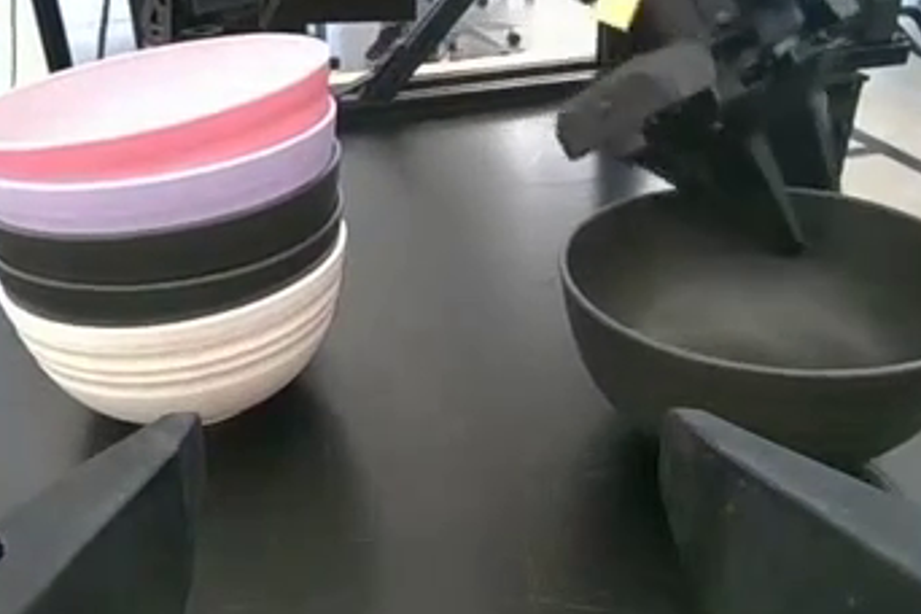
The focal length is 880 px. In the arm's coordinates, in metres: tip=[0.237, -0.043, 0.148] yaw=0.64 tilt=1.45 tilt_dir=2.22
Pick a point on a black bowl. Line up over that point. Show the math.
Black bowl: at (822, 346)
Spot straight below the gripper: below the image
Error right in the image: about 0.172 m
Error up in the image: about 0.224 m
Image right, in the arm's axes = (cos(yaw), sin(yaw)) = (cos(0.64), sin(0.64)) = (0.802, 0.597)
Image up, in the arm's axes = (-sin(yaw), cos(yaw)) = (-0.597, 0.802)
Move = error right * image right + error up * image up = 0.172 * (0.802, 0.597) + 0.224 * (-0.597, 0.802) = (0.004, 0.282) m
Goal = tip + move = (0.237, -0.043) + (0.004, 0.282) = (0.241, 0.239) m
Distance to move = sqrt(0.004^2 + 0.282^2) = 0.282 m
Lined up to begin with (within 0.02 m)? 0.282 >= 0.02, so no
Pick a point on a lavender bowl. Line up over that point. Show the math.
Lavender bowl: at (206, 192)
Spot straight below the gripper: below the image
Error right in the image: about -0.064 m
Error up in the image: about 0.186 m
Image right, in the arm's axes = (cos(yaw), sin(yaw)) = (cos(0.64), sin(0.64)) = (0.802, 0.597)
Image up, in the arm's axes = (-sin(yaw), cos(yaw)) = (-0.597, 0.802)
Move = error right * image right + error up * image up = -0.064 * (0.802, 0.597) + 0.186 * (-0.597, 0.802) = (-0.162, 0.111) m
Goal = tip + move = (0.237, -0.043) + (-0.162, 0.111) = (0.075, 0.068) m
Distance to move = sqrt((-0.162)^2 + 0.111^2) = 0.196 m
Lined up to begin with (within 0.02 m)? 0.196 >= 0.02, so no
